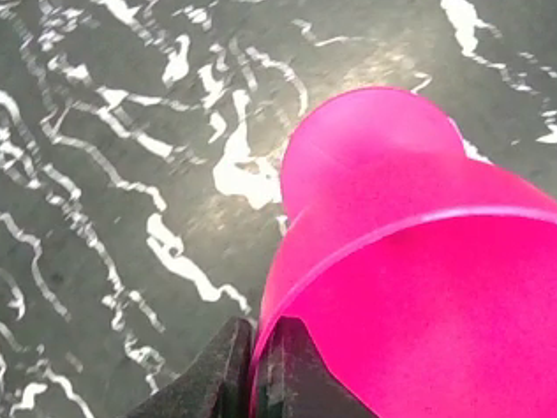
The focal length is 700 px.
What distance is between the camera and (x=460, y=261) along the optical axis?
18.6cm

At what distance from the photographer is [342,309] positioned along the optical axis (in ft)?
0.614

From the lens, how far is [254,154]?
1.116ft

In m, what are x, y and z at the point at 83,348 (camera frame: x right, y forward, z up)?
(-0.100, 0.354, -0.072)

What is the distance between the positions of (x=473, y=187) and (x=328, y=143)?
0.144 metres

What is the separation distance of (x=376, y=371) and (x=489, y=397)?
1.20 inches

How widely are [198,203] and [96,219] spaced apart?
52 mm

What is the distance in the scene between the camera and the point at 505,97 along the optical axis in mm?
329

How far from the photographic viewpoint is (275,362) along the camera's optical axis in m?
0.111

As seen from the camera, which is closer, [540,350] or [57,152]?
[540,350]

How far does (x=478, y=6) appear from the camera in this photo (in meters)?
0.327

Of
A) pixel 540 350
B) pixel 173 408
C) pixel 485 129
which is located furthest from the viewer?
pixel 485 129

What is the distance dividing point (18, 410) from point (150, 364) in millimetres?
76

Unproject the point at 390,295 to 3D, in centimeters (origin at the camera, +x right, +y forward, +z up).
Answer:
(3.1, 19.2, -2.4)

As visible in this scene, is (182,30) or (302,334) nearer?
(302,334)

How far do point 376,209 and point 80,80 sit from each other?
255mm

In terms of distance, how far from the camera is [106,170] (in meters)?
0.346

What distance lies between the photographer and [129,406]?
0.354 m

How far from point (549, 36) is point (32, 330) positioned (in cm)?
29.2

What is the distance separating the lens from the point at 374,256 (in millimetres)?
195

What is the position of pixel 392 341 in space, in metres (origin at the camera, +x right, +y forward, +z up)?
(0.031, 0.188, -0.036)

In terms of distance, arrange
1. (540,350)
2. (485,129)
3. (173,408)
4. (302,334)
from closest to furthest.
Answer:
(173,408) < (302,334) < (540,350) < (485,129)

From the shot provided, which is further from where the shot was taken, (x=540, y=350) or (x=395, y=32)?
(x=395, y=32)
